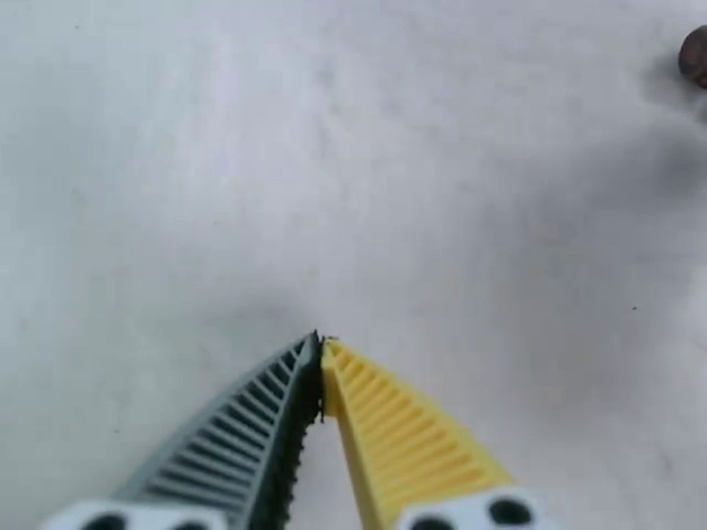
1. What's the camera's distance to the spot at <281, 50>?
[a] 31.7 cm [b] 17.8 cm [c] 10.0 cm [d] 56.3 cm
b
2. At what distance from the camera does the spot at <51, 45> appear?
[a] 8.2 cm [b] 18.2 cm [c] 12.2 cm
b
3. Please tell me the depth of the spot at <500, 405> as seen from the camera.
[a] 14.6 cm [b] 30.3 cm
a
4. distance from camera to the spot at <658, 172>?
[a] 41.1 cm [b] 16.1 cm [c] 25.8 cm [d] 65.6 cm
b
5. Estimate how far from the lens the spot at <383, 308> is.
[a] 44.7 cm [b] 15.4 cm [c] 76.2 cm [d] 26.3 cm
b
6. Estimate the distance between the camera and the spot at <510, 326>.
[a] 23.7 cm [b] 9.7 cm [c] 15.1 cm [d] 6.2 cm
c
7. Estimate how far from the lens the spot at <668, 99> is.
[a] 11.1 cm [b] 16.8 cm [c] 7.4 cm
b
